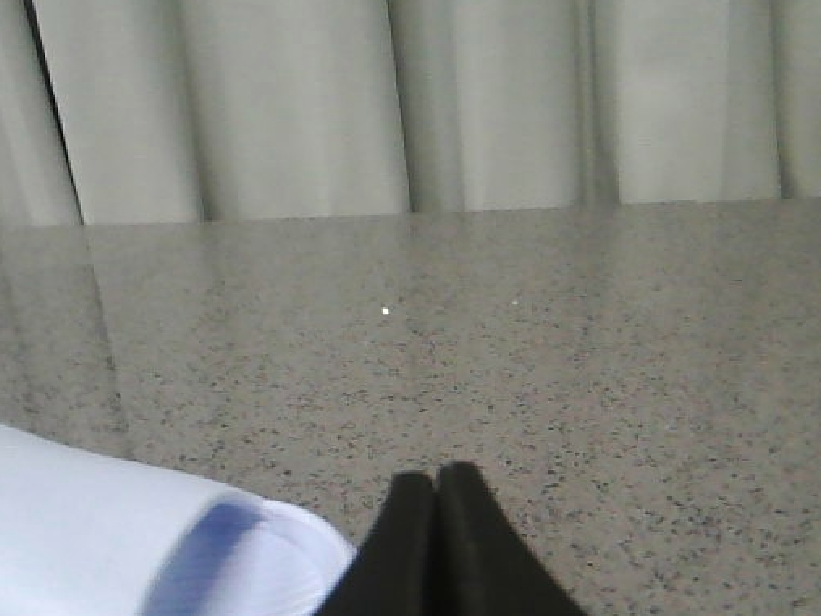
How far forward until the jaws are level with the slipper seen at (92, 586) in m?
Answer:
0.053
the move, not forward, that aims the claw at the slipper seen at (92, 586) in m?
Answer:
0.080 to the left, 0.053 down
